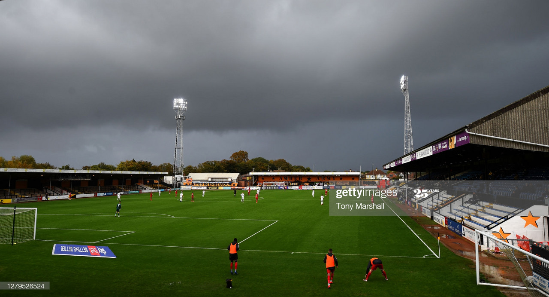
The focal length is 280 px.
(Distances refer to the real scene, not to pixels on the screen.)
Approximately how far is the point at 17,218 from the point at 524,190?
40.4 m

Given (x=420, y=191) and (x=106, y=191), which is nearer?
(x=420, y=191)

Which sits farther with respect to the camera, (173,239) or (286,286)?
(173,239)

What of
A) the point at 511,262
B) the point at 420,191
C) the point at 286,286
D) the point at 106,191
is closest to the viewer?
the point at 286,286

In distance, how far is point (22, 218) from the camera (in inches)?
1044

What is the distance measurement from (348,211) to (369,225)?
781cm

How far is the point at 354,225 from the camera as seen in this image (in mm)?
23109

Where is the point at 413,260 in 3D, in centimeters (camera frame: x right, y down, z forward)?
(670, 539, 1367)

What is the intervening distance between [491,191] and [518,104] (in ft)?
27.5

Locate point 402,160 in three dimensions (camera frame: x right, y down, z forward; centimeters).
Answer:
(1462, 142, 3222)

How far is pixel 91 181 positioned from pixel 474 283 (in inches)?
3138

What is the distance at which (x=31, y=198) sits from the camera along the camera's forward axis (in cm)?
4819

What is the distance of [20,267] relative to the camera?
12.4 m

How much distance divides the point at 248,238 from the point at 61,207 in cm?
3361

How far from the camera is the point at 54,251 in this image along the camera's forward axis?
14.5 m

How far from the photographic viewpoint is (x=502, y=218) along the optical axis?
58.2ft

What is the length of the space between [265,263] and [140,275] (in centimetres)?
531

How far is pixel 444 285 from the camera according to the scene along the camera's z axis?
34.0 ft

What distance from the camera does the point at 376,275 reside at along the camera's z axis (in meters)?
11.5

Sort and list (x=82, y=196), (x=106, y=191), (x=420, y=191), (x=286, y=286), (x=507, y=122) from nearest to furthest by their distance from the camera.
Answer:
1. (x=286, y=286)
2. (x=507, y=122)
3. (x=420, y=191)
4. (x=82, y=196)
5. (x=106, y=191)

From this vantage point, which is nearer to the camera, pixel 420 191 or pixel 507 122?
pixel 507 122

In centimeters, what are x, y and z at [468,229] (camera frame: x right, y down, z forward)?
(1250, 523, 1827)

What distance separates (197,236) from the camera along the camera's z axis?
19.1 m
